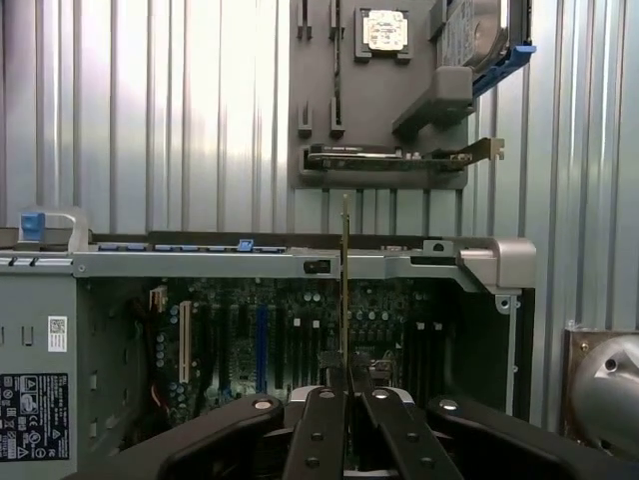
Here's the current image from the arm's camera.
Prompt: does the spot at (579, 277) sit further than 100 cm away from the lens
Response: no

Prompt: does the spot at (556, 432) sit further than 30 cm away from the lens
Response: yes

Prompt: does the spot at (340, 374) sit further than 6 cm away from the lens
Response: yes

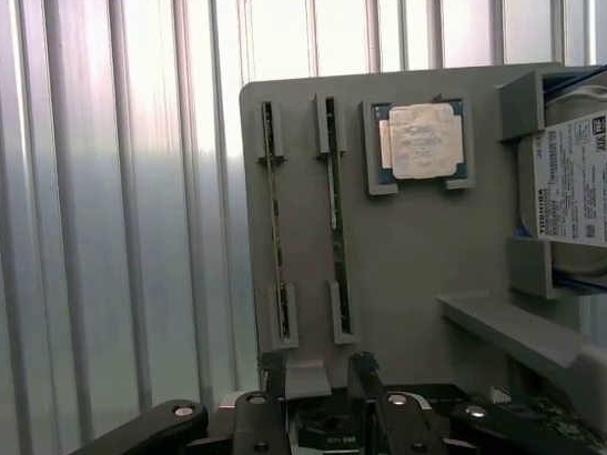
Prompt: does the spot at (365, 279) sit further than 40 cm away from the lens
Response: no

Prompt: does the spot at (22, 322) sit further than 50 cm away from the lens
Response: no

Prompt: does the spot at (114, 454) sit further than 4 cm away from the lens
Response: yes

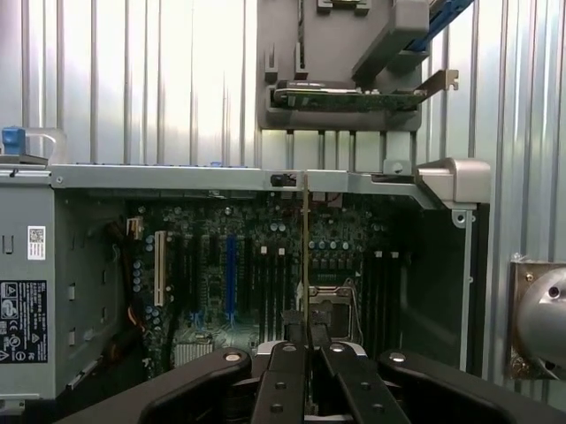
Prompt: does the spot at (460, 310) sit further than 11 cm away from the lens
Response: yes

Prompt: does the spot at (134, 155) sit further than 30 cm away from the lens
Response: yes

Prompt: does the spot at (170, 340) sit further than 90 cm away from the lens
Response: no

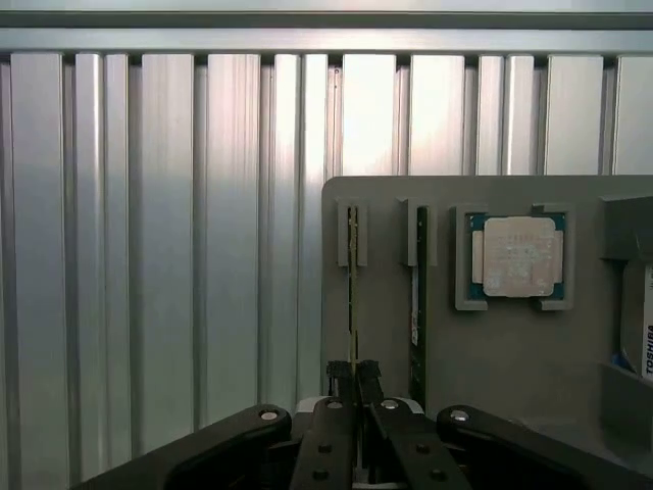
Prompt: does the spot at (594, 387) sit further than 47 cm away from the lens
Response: no

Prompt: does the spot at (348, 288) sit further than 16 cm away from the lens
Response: yes

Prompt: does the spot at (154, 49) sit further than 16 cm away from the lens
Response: yes

